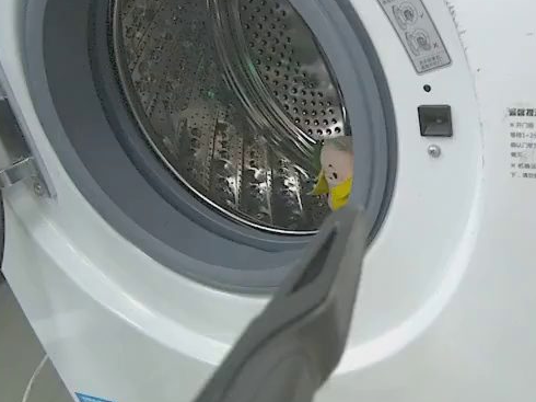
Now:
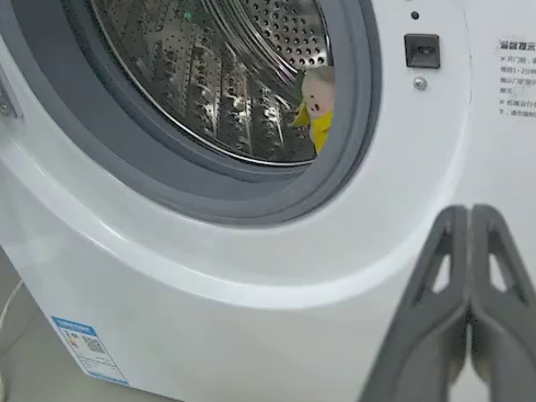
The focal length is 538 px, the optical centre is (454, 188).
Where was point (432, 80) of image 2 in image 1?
[445, 147]
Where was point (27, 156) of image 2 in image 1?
[59, 233]
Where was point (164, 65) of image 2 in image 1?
[189, 141]
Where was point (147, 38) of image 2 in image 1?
[173, 117]
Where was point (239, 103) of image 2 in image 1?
[259, 174]
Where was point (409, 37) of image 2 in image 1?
[422, 108]
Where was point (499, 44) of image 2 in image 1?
[507, 111]
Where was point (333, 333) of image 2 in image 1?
[354, 401]
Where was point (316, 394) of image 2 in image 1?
out of view
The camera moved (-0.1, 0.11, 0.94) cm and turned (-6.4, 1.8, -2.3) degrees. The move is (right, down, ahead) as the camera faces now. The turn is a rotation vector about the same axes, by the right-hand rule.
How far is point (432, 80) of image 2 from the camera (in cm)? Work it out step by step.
Same point in image 1: (445, 147)
Lens distortion: small
With the camera's turn undone = (445, 147) rotated by (6.4, -1.8, 2.3) degrees = (431, 85)
Parallax in y = 85 - 80 = 5 px, too small to triangulate
Depth ≈ 34.8 cm
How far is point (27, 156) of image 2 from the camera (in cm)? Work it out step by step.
Same point in image 1: (59, 233)
Lens distortion: too large to triangulate
Depth ≈ 50.9 cm
